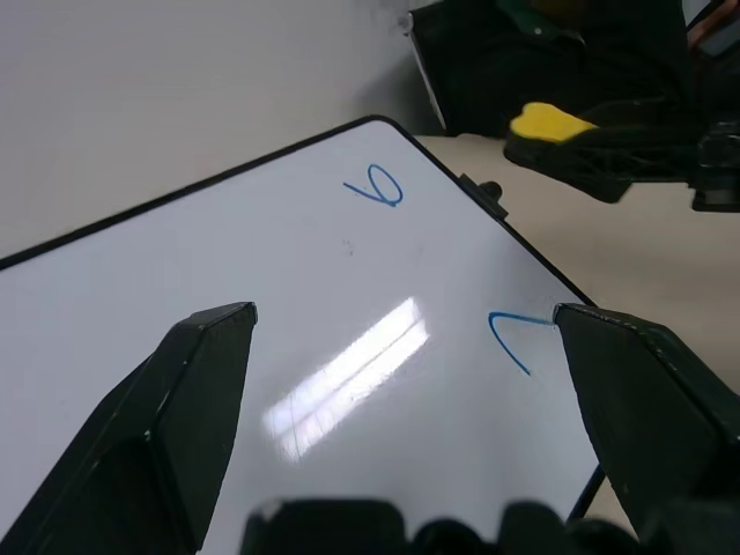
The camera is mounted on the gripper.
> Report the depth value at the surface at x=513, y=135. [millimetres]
About 229 millimetres.
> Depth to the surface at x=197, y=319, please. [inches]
The surface at x=197, y=319 sits about 3.3 inches away.
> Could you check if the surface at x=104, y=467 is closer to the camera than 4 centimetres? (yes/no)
No
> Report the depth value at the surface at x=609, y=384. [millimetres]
The camera is 83 millimetres from the surface at x=609, y=384.
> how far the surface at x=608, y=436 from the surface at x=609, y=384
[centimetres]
1.0 centimetres or so.
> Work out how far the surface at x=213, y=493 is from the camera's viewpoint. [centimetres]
7.6 centimetres or so.
